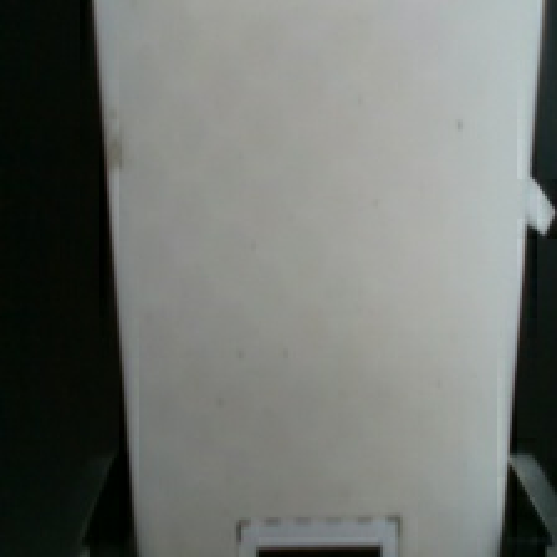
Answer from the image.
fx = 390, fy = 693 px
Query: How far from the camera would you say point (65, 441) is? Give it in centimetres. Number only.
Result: 23.6
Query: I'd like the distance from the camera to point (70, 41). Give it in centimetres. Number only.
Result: 20.0
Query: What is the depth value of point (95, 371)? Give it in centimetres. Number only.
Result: 22.9
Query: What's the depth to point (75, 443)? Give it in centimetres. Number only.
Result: 23.6
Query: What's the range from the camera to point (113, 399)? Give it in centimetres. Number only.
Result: 23.2
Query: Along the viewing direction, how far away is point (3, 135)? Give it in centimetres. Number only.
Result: 20.9
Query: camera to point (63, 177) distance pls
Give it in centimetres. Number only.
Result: 21.1
